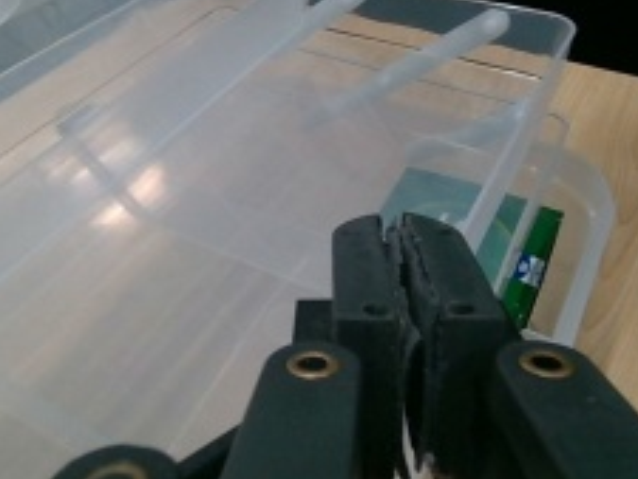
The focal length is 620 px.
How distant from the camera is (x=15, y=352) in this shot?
32.8cm

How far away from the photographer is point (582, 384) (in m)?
0.07

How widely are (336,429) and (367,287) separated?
2.9 cm

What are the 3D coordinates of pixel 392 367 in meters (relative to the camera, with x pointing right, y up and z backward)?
(0.010, -0.017, -0.081)

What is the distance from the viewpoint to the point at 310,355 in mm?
75

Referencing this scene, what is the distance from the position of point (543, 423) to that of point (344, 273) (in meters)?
0.04

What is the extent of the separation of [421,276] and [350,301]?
0.01 m

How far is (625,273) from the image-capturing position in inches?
13.63

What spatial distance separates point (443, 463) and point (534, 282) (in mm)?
180

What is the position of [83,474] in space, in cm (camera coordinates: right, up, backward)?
(-2.2, -2.2, -5.8)

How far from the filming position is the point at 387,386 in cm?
8.1

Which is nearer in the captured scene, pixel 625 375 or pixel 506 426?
pixel 506 426

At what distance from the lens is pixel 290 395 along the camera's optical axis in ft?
0.22

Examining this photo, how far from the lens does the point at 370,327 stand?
80mm

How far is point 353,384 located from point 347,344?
0.01 m

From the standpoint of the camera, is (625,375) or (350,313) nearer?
(350,313)

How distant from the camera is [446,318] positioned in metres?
0.08

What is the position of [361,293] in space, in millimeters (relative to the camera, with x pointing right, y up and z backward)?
(6, -8, -87)

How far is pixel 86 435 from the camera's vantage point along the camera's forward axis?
0.964ft

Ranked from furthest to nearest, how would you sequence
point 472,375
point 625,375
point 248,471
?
point 625,375 > point 472,375 > point 248,471

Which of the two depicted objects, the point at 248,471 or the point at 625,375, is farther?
the point at 625,375

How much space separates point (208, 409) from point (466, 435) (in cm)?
23.6

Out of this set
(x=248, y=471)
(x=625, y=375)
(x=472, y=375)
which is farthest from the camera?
(x=625, y=375)
